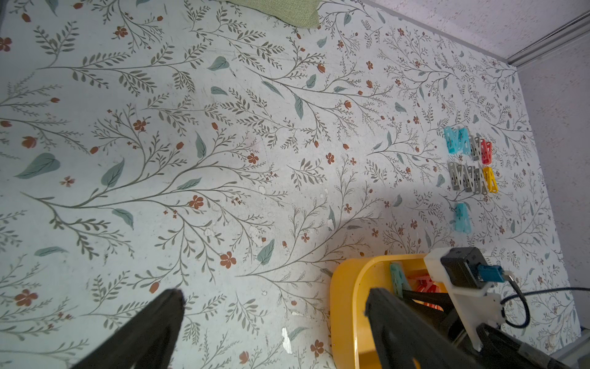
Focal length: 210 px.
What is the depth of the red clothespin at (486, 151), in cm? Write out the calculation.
Physical size ≈ 5.5 cm
Endpoints: (486, 141), (486, 164)
Size in pixels = 164 - 141 = 23 px
Depth = focal length × physical size / size in pixels = 210 × 5.5 / 23 = 50.2 cm
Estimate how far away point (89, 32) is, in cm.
24.5
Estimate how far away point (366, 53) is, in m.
0.417
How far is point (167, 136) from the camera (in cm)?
25.8
